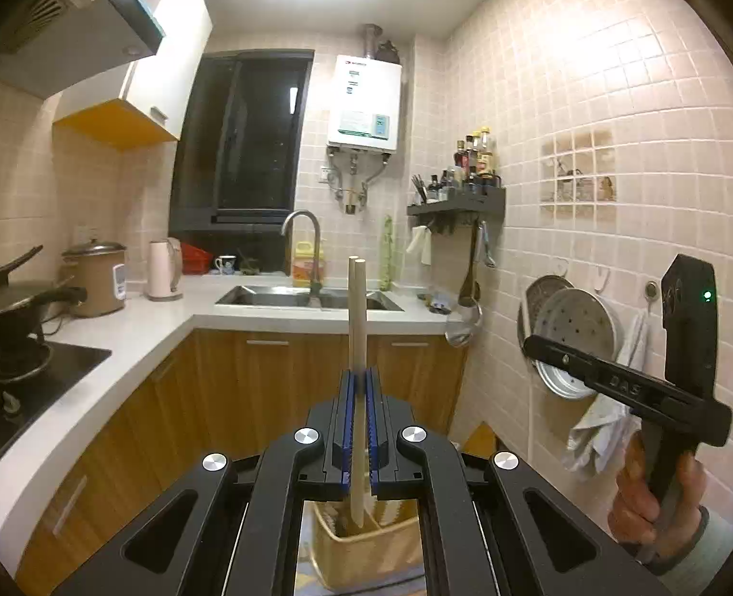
Operator: Please report how much more distance separates the camera from the spot at (x=219, y=150) than from the basket at (x=362, y=549). Use metres. Use a full sentence. (Use "can't see it" if it's out of view.)
Robot: Relative to the basket at (x=362, y=549), the spot at (x=219, y=150) is further back by 1.107 metres.
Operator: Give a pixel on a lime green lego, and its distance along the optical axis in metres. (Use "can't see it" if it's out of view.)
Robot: can't see it
Operator: Quick one: the spot at (x=400, y=375) or the spot at (x=447, y=447), which is farther out from the camera? Use a full sentence.
Robot: Between the spot at (x=447, y=447) and the spot at (x=400, y=375), the object deeper in the scene is the spot at (x=400, y=375).
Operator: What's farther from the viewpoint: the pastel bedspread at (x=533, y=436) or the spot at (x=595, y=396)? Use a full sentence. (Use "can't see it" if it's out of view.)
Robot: can't see it
